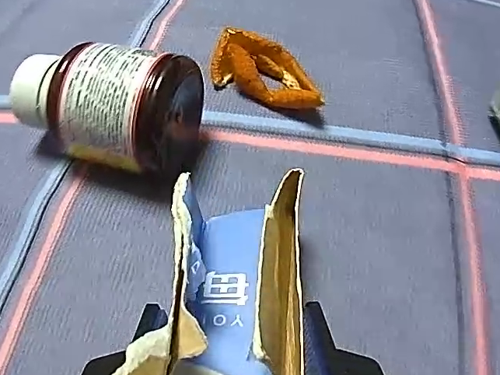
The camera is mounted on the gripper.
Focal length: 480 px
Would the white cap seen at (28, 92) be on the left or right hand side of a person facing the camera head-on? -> Right.
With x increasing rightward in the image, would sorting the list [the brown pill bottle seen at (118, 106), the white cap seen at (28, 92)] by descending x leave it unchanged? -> Yes.
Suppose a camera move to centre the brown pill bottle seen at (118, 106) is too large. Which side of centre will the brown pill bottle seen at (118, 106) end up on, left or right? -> Right.
